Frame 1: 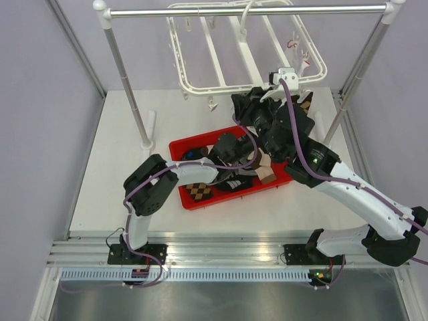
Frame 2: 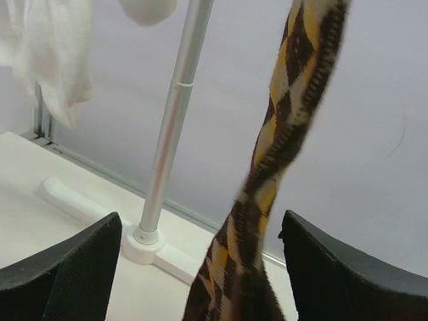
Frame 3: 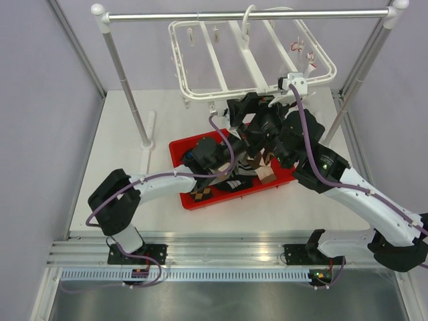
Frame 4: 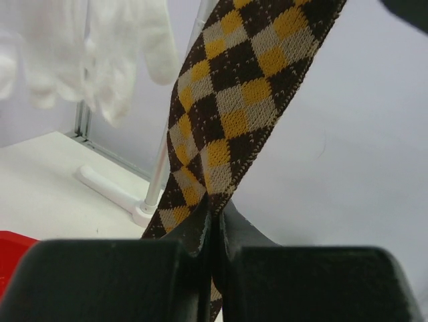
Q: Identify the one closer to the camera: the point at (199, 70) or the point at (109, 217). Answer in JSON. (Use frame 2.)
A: {"estimate": "point at (109, 217)"}
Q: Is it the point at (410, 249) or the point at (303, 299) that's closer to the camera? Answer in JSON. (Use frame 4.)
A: {"estimate": "point at (303, 299)"}
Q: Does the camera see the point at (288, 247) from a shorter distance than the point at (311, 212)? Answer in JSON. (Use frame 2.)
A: {"estimate": true}
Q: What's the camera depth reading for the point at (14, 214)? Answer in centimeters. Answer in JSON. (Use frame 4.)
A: {"estimate_cm": 45.1}
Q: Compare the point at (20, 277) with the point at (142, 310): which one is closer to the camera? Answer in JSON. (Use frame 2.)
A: {"estimate": "point at (20, 277)"}
